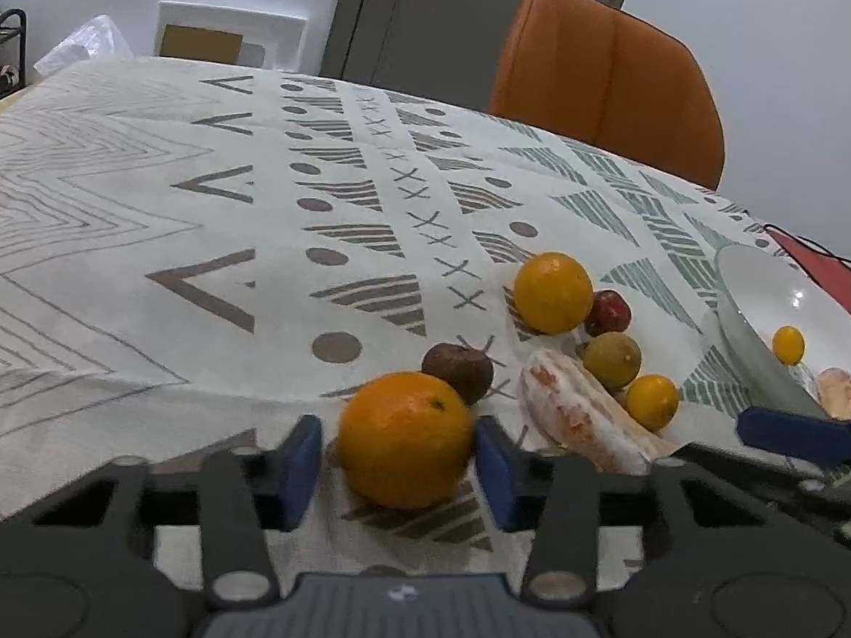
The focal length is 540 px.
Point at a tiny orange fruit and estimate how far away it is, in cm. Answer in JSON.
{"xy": [404, 430], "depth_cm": 13.9}
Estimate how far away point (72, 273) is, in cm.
18.8
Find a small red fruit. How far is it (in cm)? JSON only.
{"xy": [610, 315], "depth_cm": 25.6}
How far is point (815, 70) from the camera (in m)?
0.847
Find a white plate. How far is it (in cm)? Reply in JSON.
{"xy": [767, 295], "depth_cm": 34.5}
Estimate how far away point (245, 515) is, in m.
0.077
